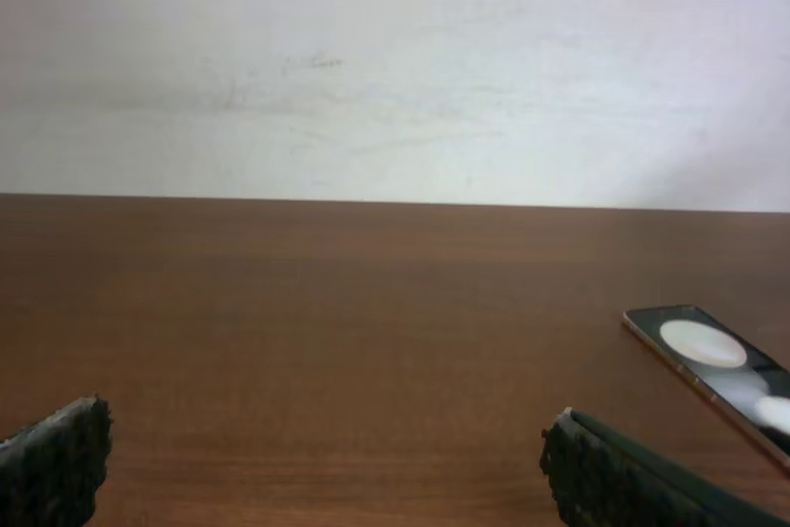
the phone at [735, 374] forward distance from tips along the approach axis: 7.8 in
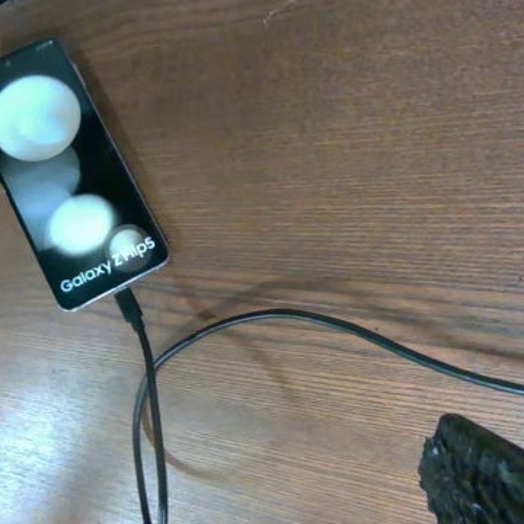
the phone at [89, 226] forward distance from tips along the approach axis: 7.5 in
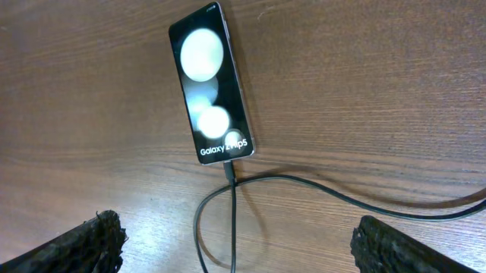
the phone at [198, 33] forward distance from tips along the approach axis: 8.6 in
